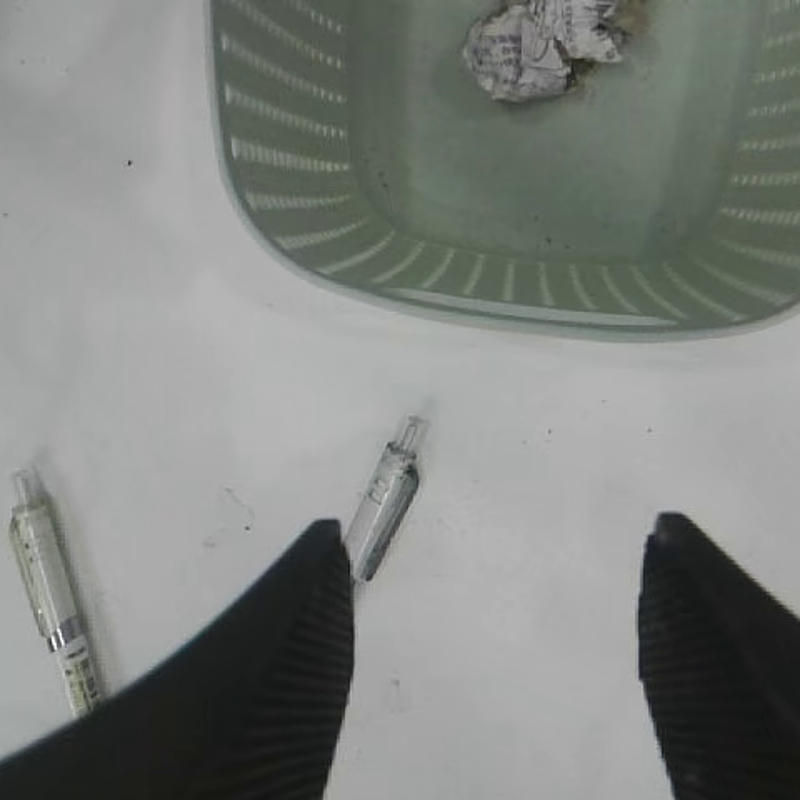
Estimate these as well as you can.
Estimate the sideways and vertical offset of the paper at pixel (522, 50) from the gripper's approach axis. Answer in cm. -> Go 1.3cm right and 5.8cm up.
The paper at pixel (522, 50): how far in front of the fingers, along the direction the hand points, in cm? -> Around 16.1cm to go.
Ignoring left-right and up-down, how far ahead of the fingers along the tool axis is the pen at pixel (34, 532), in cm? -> Still 13.7cm.
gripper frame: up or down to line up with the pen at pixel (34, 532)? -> The gripper should go down.
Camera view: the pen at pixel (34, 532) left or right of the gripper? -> Hmm, left.
